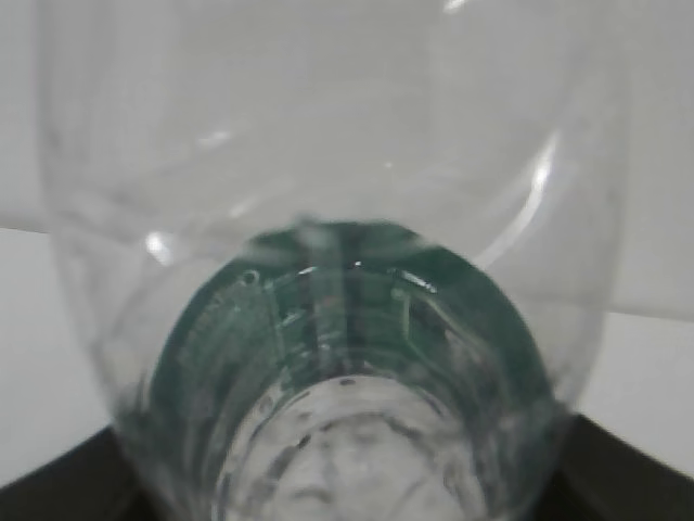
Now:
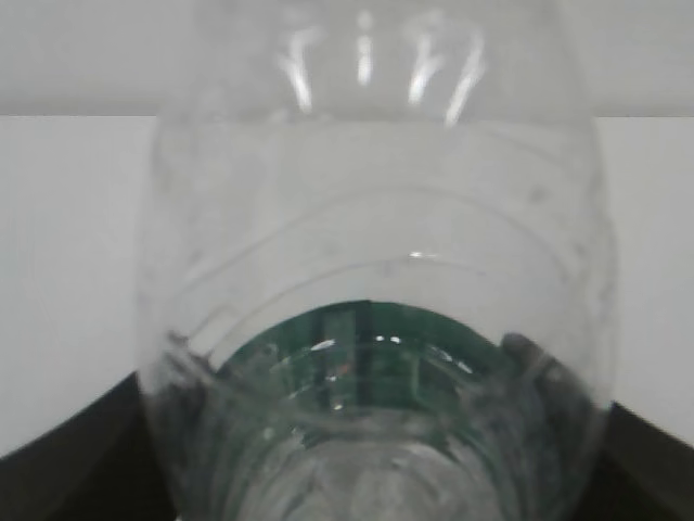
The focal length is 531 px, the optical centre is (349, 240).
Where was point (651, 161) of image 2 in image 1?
[619, 352]
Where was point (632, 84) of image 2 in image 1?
[618, 291]
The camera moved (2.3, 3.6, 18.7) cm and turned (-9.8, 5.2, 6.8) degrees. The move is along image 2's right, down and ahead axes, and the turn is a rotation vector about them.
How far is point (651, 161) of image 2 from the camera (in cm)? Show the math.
In image 1: (619, 352)
Lens distortion: small
Without the rotation = (619, 352) rotated by (9.8, -5.2, -6.8) degrees = (563, 229)
Shift in x = 563 - 651 = -88 px
Pixels from centre = 563 - 349 = 214 px
Depth = (focal length * move right - pixels from centre * move ahead) / shift = (531 * 2.3 - 214 * 18.7) / (-88) = (1221.3 - 4001.8) / (-88) = -2780.5 / (-88) = 31.6 cm
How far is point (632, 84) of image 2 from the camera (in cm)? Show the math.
In image 1: (618, 291)
Lens distortion: small
Without the rotation = (618, 291) rotated by (9.8, -5.2, -6.8) degrees = (559, 172)
Shift in y = 172 - 84 = 88 px
Pixels from centre = 172 - 240 = -68 px
Depth = (focal length * move down - pixels from centre * move ahead) / shift = (531 * 3.6 - (-68) * 18.7) / 88 = (1911.6 - (-1271.6)) / 88 = 3183.2 / 88 = 36.2 cm
